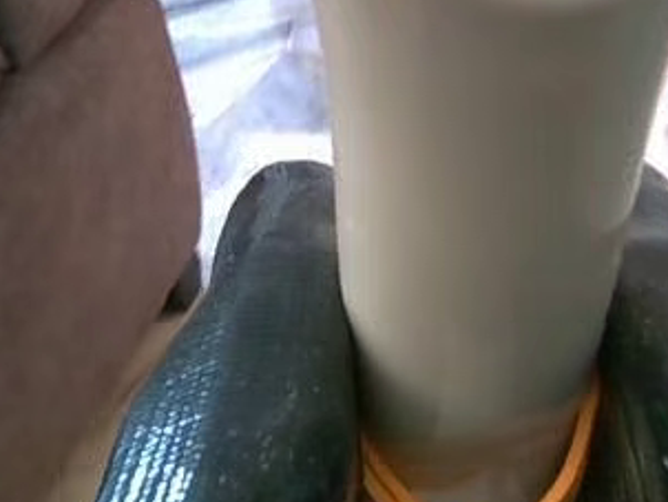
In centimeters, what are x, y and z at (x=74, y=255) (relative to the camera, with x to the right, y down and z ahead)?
(-24.2, 0.2, 86.1)

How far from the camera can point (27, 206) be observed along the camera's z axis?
0.81m

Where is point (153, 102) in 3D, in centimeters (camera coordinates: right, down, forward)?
(-18.8, -15.6, 94.0)

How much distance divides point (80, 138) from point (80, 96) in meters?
0.04

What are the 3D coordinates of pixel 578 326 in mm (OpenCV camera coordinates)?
(17, 5, 63)

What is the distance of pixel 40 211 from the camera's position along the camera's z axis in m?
0.82

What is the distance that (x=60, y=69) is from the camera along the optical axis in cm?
83.3

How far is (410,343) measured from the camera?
0.210 feet

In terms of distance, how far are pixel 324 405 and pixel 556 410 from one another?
1.9cm

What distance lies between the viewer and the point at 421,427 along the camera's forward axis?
0.228ft

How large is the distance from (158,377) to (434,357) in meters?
0.02

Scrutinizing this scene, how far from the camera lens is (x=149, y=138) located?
941 mm

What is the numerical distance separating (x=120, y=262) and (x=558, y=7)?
902 millimetres

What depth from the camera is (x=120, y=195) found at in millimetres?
908

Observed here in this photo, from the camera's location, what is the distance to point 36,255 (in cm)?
82.0

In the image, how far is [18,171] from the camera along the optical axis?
79.6 cm

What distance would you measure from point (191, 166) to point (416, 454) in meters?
0.99

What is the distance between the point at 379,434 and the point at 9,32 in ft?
2.67
